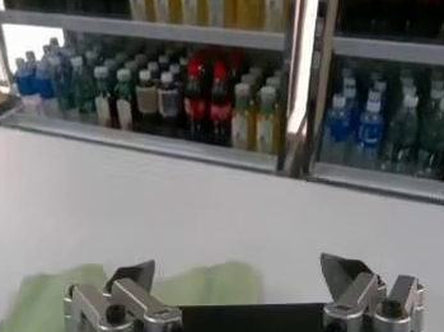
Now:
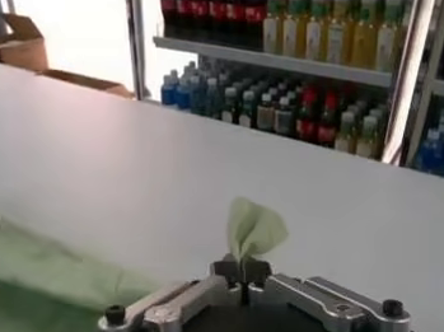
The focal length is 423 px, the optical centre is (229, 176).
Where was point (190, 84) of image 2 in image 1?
[50, 67]
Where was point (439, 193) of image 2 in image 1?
[374, 223]
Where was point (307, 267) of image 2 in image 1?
out of view
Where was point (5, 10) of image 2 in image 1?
out of view
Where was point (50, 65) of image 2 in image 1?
out of view
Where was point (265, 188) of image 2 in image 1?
[88, 262]
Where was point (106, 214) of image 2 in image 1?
out of view
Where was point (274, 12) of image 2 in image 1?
out of view
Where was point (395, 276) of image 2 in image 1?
out of view
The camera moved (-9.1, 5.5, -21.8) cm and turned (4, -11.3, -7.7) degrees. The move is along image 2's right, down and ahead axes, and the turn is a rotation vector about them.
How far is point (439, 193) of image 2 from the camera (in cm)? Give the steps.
Same point in image 1: (374, 223)
Lens distortion: small
Corrected for the turn = (374, 223) rotated by (-4, 11.3, 7.7) degrees = (467, 286)
Disparity in y = 286 - 193 = 93 px
Pixels from centre = 286 - 176 = 110 px
Depth = (focal length × move down - pixels from centre × move ahead) / disparity = (423 × 5.5 - 110 × (-21.8)) / 93 = (2326.5 - (-2398)) / 93 = 4724.5 / 93 = 50.8 cm
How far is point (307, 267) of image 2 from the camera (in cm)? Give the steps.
Same point in image 1: out of view, so can't triangulate
Depth ≈ 40.0 cm
